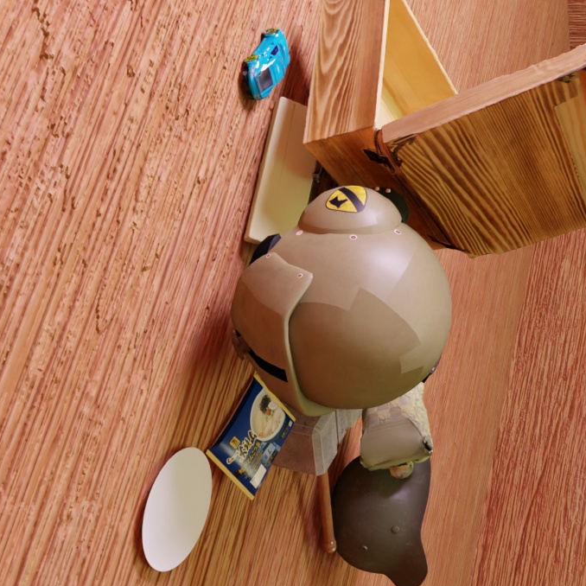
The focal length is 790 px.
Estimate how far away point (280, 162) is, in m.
0.950
